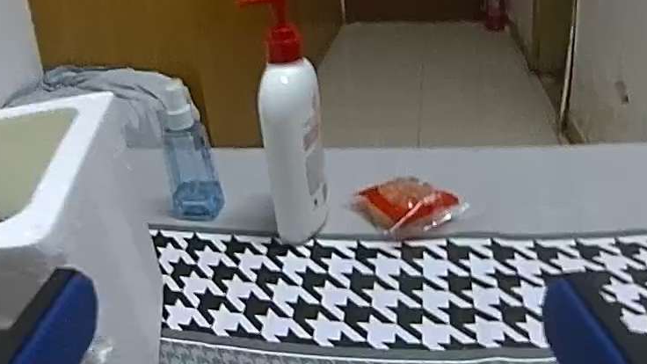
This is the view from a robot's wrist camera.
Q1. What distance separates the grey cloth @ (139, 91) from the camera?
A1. 57.2 in

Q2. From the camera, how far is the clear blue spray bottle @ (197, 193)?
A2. 18.9 in

